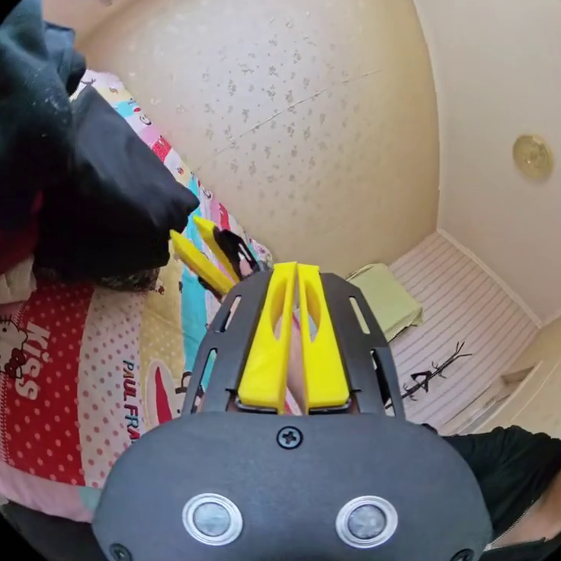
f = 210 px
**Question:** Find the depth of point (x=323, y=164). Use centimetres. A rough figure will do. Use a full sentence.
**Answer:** The camera sees point (x=323, y=164) at a depth of 172 centimetres.

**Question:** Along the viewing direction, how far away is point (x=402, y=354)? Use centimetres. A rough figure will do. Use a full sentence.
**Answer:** Point (x=402, y=354) has a depth from the camera of 259 centimetres.

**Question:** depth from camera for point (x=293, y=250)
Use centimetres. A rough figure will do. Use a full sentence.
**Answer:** The distance from the camera to point (x=293, y=250) is 232 centimetres.

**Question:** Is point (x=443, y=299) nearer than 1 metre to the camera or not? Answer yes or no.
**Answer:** No

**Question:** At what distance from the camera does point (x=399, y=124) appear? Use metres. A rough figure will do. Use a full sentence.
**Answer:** Relative to the camera, point (x=399, y=124) sits at a depth of 1.58 metres.

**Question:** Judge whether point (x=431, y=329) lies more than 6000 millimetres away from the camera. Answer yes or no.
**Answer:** No

